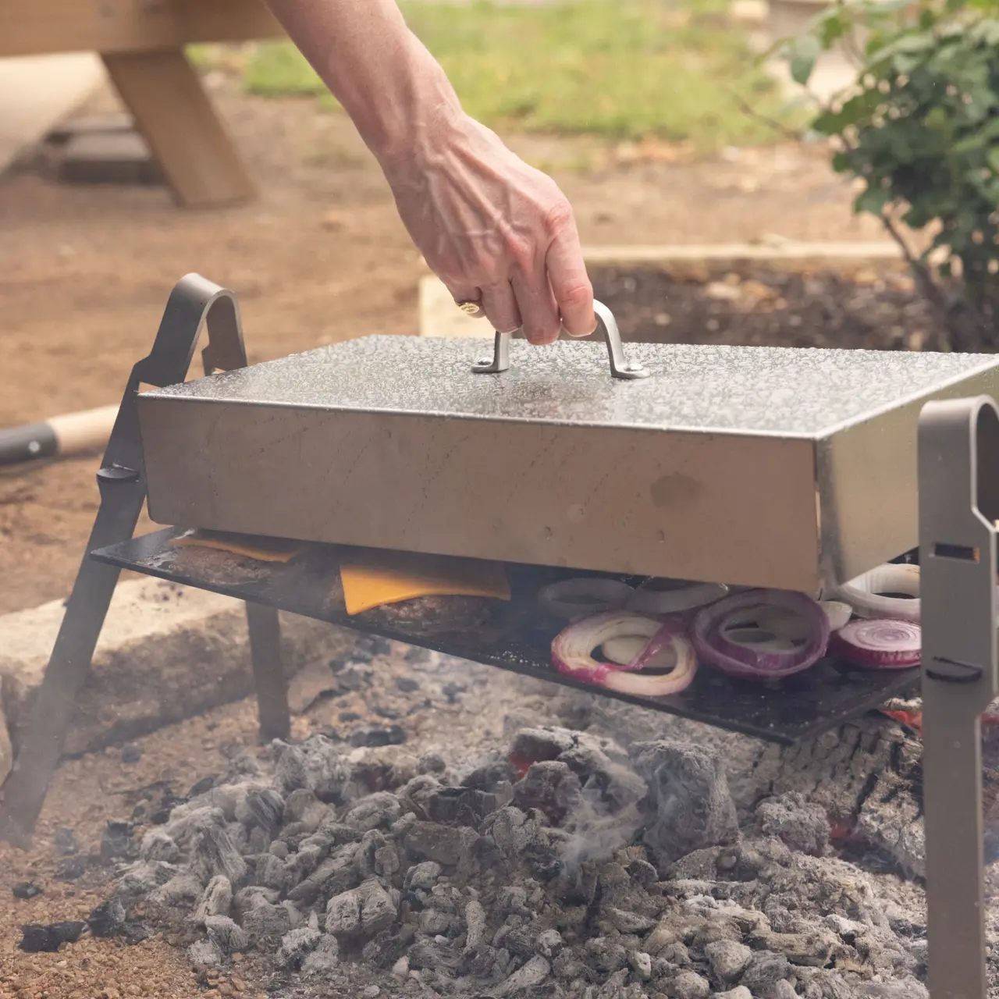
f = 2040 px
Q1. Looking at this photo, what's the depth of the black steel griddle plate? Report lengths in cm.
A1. 109.0

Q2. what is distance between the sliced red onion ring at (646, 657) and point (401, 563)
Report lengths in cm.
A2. 17.3

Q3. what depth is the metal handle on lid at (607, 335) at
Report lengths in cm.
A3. 114.3

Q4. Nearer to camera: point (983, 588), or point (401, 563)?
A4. point (983, 588)

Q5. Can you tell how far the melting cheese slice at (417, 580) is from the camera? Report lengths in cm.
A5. 114.2

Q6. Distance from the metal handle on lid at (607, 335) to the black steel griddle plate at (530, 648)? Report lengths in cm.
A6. 18.5

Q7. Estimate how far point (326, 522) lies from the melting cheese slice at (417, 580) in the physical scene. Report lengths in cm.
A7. 6.1

